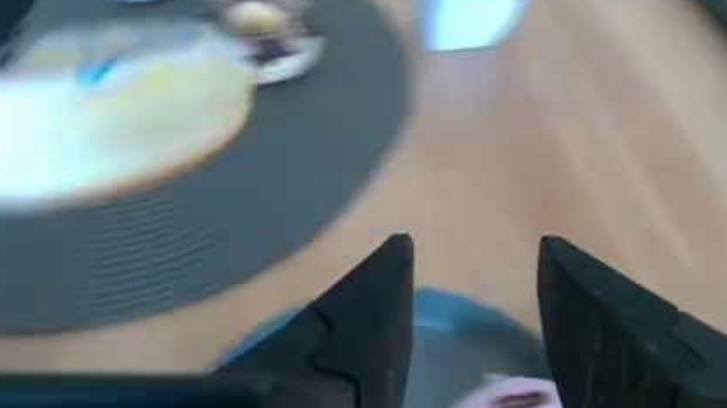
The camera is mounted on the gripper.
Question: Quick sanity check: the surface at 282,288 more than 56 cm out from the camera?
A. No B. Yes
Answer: A

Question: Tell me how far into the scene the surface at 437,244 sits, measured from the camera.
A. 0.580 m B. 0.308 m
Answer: B

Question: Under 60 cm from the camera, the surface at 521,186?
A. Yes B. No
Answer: A

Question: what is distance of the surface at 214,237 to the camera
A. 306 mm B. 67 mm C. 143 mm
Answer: A

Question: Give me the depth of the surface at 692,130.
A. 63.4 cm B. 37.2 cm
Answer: B

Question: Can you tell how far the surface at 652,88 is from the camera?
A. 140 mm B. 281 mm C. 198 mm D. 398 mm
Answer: D

